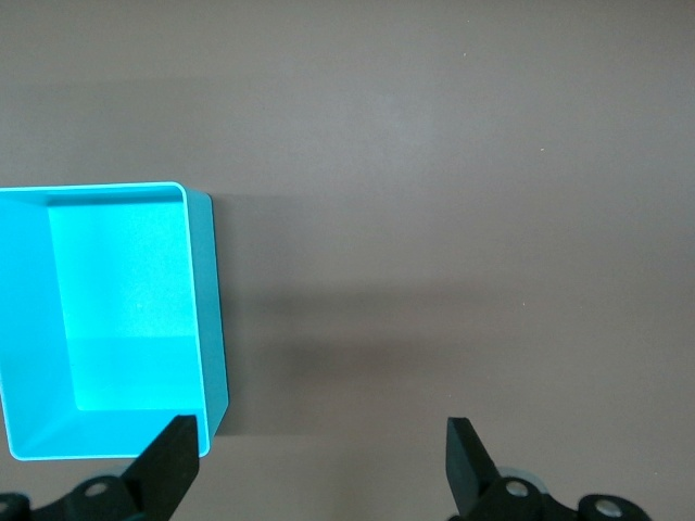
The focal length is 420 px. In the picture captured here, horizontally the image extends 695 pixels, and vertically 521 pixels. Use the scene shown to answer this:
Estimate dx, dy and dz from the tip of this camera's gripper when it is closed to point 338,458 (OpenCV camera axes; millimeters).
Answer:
(-8, 211, 428)

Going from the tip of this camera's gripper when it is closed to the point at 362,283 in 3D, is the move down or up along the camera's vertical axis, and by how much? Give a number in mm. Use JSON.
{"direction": "up", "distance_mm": 38}

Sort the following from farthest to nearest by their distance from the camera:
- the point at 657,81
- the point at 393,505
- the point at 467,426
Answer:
the point at 393,505 → the point at 657,81 → the point at 467,426

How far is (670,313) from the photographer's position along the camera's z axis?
54.6 cm

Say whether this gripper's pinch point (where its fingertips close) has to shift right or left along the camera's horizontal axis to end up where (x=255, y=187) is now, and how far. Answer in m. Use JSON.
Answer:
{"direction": "left", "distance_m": 0.111}

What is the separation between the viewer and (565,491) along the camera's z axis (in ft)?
1.935

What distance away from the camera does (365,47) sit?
507 mm

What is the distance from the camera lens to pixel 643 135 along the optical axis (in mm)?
513

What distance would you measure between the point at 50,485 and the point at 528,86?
2.750 feet

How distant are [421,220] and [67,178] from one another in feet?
1.515

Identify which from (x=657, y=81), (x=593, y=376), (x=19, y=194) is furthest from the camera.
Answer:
(x=593, y=376)

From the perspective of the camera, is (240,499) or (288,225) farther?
(240,499)

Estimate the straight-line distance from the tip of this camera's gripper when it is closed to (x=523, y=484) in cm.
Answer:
8.1

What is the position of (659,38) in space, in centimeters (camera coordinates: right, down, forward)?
(36.6, -26.9, 49.6)

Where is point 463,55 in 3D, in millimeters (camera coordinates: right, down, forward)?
(135, -253, 505)

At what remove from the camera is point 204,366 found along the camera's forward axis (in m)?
0.456

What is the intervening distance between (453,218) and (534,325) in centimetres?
17.9

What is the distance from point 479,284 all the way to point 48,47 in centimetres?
61.9

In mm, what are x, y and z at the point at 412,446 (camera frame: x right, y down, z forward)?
(86, 254, 586)

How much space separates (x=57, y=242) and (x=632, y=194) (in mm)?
740

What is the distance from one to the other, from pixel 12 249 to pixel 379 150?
447 mm

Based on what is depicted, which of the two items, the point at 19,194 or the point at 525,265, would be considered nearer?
the point at 19,194

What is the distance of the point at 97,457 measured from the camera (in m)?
0.482

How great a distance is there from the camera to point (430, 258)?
1.786 ft

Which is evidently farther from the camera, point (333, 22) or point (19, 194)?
point (333, 22)

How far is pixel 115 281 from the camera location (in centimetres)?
55.2

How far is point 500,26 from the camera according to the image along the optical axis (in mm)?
498
